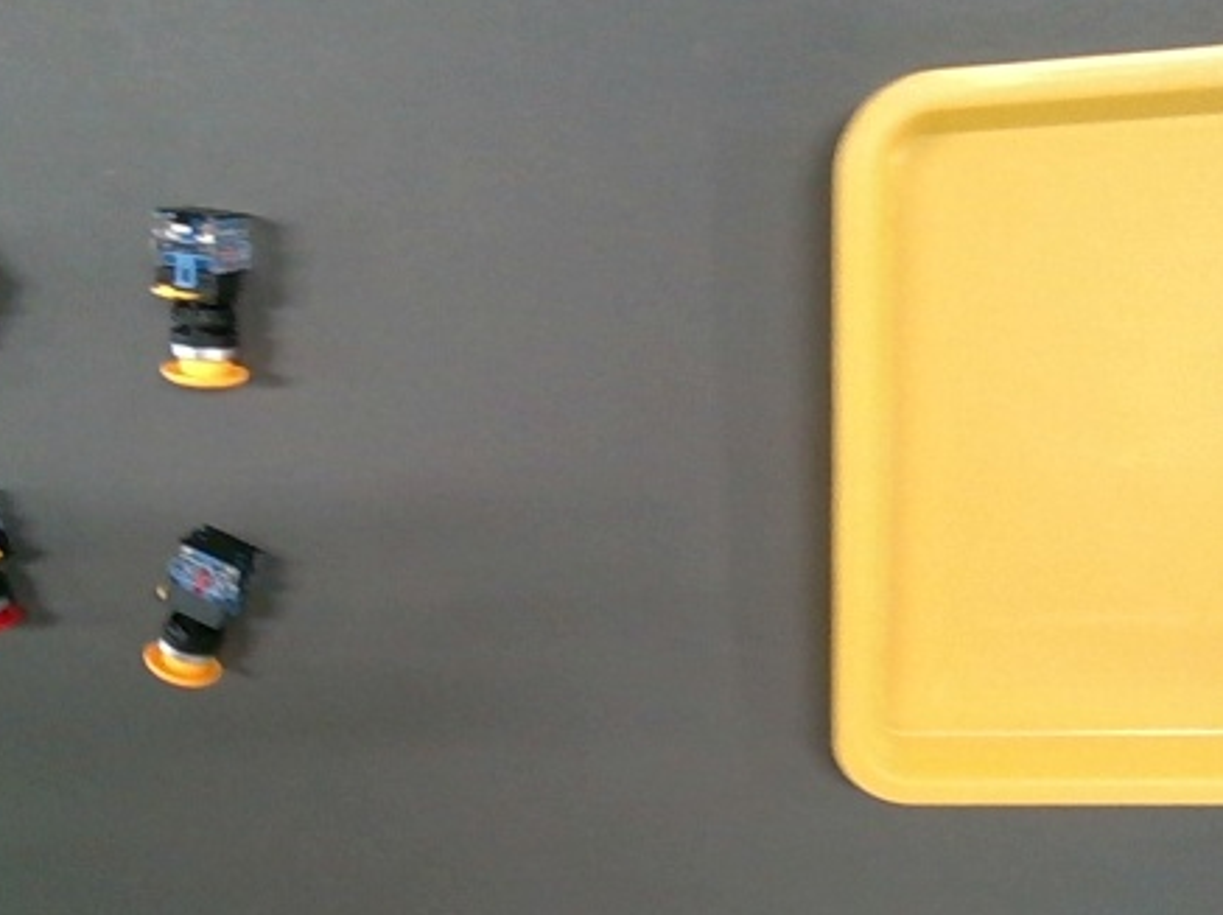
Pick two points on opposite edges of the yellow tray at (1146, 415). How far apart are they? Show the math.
True span ≈ 33.4 cm
Edge pixels: (1154, 54), (1154, 804)
Span in pixels = 804 − 54 = 750 px
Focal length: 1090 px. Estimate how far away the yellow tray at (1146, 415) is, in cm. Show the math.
Depth = focal length × true span ÷ span in pixels = 1090 × 33.4 ÷ 750 = 48.5 cm
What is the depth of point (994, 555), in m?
0.511
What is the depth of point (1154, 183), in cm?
44.0
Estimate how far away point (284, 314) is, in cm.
51.5
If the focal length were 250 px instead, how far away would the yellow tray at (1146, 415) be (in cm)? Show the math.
Depth = focal length × true span ÷ span in pixels = 250 × 33.4 ÷ 750 = 11.1 cm
